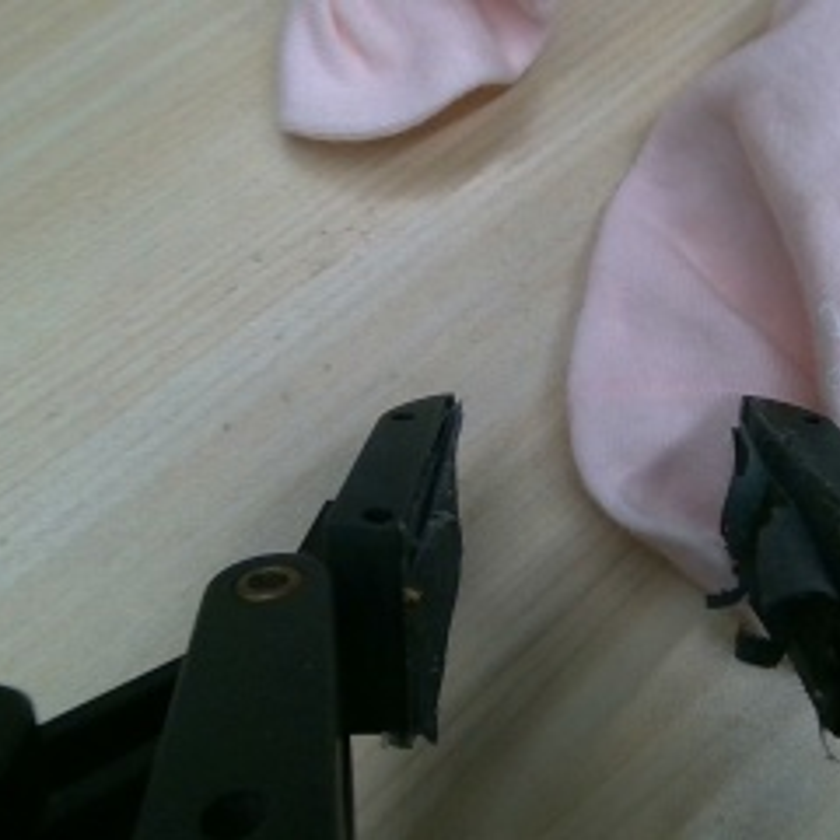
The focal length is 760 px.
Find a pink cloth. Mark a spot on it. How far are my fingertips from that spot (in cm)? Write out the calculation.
Where the fingertips would meet: at (597, 470), depth ≈ 11.4 cm
Pink cloth: at (386, 61), depth ≈ 13.0 cm
Forward = object depth − fingertip depth = 13.0 − 11.4 = 1.6 cm
Right of the fingertips ≈ -3.5 cm
Down from the fingertips ≈ -6.9 cm
Total distance = √(forward² + right² + down²) = √(1.6² + (-3.5)² + (-6.9)²) = 7.9 cm
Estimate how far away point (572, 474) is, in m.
0.120
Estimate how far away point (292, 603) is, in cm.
6.7
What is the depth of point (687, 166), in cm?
12.7
